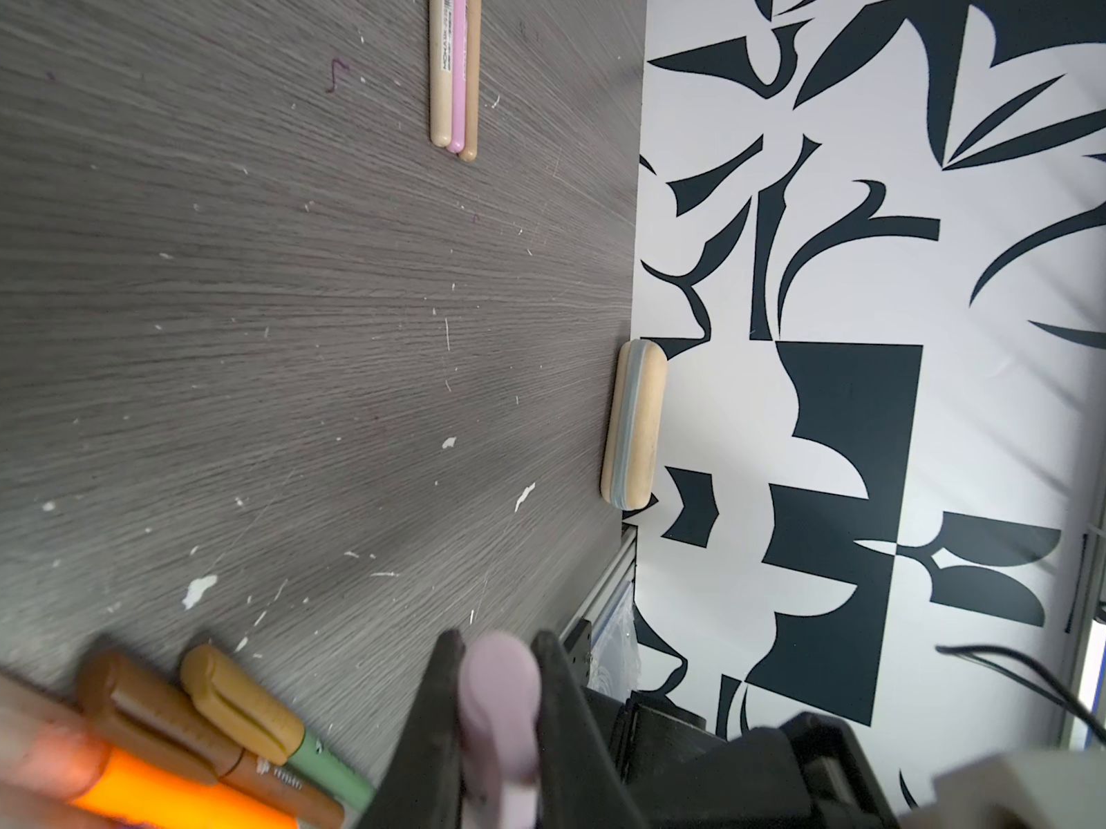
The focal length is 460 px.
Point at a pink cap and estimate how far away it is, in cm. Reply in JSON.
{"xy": [497, 675], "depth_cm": 7.8}
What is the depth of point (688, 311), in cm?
60.1
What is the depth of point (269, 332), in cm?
16.5
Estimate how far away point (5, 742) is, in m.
0.105
